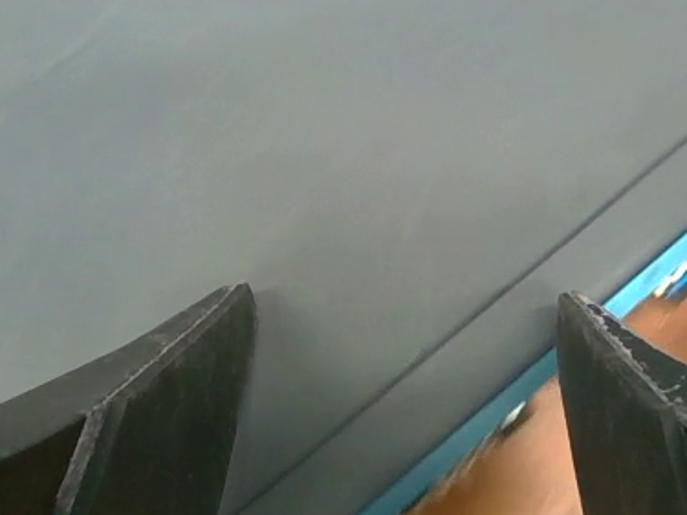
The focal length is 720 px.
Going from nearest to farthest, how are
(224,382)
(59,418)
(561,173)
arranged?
(59,418)
(224,382)
(561,173)

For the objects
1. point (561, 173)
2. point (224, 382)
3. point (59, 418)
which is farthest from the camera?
point (561, 173)

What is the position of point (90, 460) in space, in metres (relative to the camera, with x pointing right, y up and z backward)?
(-0.027, -0.022, -0.085)

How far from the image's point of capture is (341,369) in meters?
0.154

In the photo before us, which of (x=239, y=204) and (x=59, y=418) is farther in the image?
(x=239, y=204)

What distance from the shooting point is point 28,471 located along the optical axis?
73mm

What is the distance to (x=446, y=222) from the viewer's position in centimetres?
15.5

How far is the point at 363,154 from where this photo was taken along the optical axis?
0.518 ft

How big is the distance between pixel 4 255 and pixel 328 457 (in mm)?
80

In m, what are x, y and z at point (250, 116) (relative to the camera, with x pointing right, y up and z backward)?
(-0.020, 0.031, -0.160)

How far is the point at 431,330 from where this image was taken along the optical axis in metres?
0.153

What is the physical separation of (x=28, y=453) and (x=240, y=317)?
70 millimetres

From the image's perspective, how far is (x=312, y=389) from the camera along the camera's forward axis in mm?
154

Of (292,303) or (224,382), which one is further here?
(292,303)

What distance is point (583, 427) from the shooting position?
0.122 m

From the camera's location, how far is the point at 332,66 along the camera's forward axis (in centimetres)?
16.0

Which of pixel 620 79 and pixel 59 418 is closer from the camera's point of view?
pixel 59 418

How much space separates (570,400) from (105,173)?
0.108 m

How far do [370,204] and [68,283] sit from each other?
0.065 metres

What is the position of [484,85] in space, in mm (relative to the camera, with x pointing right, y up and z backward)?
(32, 39, -158)

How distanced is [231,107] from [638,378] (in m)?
0.105

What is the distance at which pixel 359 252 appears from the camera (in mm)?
156

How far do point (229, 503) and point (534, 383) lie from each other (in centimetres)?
6.7
